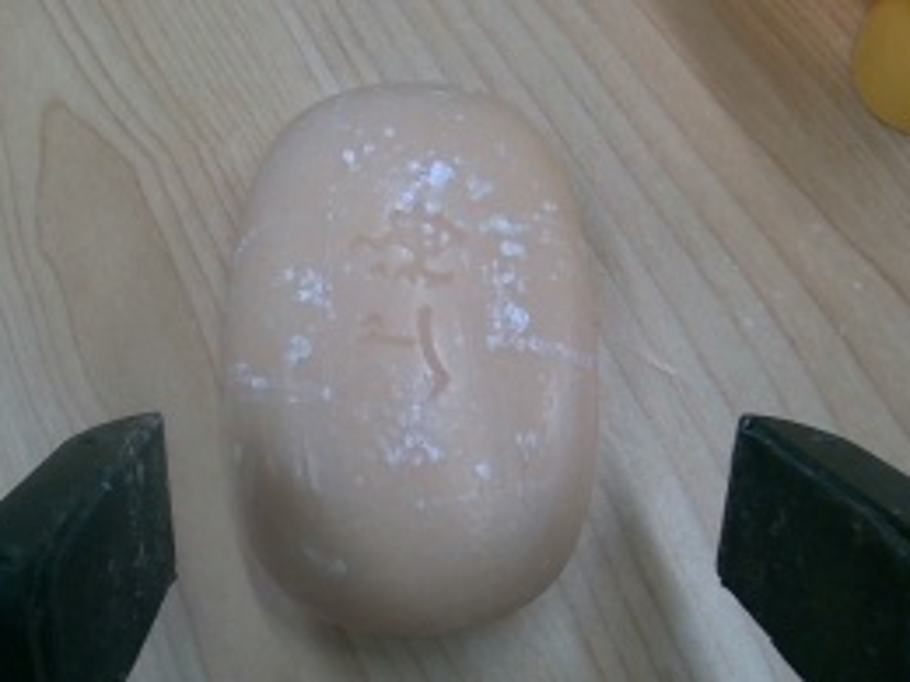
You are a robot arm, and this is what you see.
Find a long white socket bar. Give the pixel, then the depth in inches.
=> not in the image
